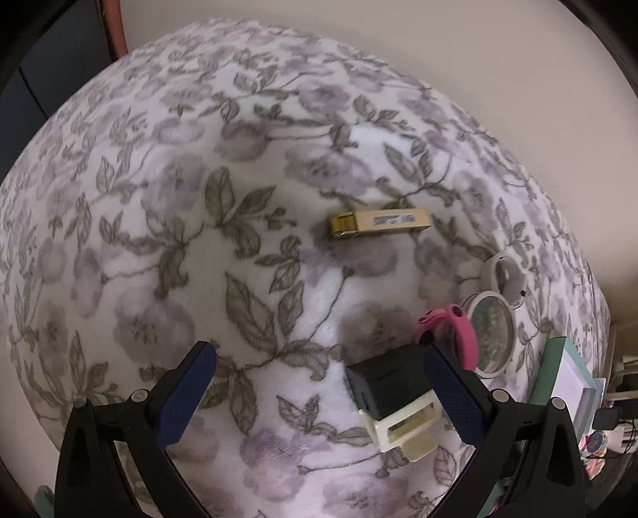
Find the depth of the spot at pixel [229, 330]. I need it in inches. 6.0 in.
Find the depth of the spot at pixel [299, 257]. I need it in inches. 6.8 in.
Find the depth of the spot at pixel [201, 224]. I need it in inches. 6.6 in.
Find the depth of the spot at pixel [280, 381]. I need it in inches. 5.9 in.
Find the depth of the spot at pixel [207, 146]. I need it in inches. 7.4 in.
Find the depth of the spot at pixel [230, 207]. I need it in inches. 6.9 in.
